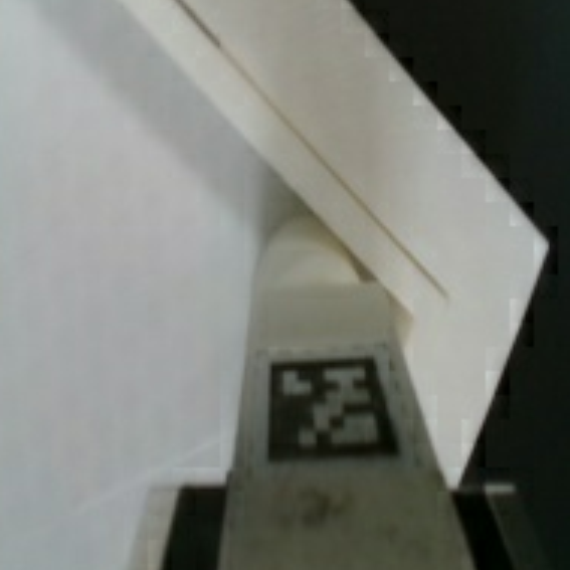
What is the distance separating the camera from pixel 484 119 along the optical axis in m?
0.146

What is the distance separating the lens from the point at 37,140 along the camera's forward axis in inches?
5.32

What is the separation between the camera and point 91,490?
15.3 centimetres

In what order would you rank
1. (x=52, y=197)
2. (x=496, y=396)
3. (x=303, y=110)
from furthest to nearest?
(x=496, y=396) > (x=52, y=197) > (x=303, y=110)

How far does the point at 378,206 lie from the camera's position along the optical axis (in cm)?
12.1

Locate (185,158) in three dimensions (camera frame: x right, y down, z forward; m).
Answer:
(-0.029, -0.021, 0.139)

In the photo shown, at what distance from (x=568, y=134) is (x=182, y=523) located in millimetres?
138

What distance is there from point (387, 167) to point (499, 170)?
5.2 cm

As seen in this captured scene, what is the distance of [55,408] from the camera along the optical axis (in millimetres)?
148

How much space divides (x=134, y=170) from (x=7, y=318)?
0.147 feet

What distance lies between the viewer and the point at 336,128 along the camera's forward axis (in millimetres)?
117

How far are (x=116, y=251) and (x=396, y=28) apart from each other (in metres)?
0.091

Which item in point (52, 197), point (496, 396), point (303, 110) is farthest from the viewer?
point (496, 396)

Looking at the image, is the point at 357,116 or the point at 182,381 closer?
the point at 357,116

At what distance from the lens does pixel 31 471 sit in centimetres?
15.0

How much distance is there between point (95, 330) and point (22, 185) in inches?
1.19

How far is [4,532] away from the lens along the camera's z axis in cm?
15.2

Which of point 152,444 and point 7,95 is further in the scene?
point 152,444

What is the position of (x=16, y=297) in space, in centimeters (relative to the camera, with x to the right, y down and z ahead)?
(-7.8, 0.2, 14.1)

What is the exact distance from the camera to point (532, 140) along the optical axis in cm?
14.9

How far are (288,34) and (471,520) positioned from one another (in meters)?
0.071

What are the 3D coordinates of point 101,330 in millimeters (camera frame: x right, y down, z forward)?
(-55, 8, 145)
